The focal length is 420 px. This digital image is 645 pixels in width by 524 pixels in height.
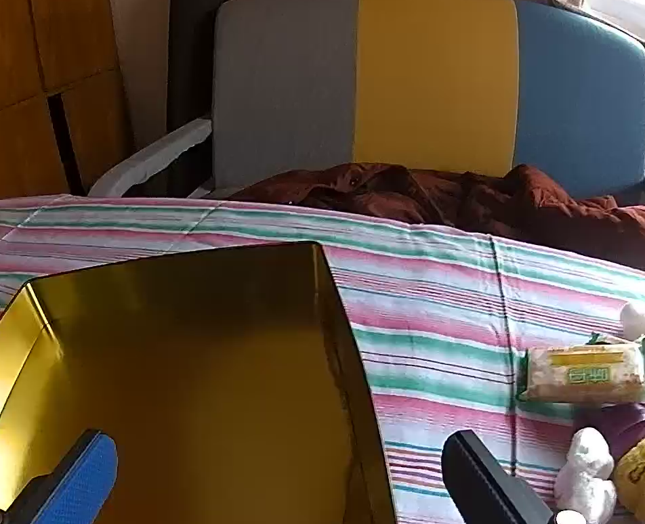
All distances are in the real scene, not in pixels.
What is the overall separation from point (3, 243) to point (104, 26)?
105.7 cm

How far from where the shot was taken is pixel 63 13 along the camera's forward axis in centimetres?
93.1

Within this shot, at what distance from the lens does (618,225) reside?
1.588 ft

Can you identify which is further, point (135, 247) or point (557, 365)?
point (135, 247)

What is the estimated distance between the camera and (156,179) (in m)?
0.883

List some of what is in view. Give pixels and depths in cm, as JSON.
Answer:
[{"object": "white plush toy", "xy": [586, 478], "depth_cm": 17.9}, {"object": "striped tablecloth", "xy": [435, 312], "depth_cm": 34.9}, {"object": "empty gold tin box", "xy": [179, 420], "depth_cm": 25.1}, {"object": "dark red cloth", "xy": [477, 204], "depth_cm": 75.2}, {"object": "wrapped biscuit pack", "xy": [589, 376], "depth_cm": 24.1}]

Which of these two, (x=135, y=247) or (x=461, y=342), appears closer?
(x=461, y=342)

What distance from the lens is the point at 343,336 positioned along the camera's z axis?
26.4cm

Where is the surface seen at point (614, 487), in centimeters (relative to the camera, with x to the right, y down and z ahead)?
(18.0, 12.4, 17.5)

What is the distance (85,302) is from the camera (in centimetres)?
33.3

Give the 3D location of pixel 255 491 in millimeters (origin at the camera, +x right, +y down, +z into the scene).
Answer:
(-36, 130, 210)

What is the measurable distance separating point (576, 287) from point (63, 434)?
1.629ft

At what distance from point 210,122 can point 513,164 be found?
0.762 metres

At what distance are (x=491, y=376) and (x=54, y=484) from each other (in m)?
0.291

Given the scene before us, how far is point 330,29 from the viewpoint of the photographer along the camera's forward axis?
35.04 inches

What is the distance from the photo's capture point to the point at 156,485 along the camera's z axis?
0.683ft

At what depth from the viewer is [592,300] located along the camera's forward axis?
37.4 cm

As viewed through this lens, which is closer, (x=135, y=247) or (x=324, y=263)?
(x=324, y=263)
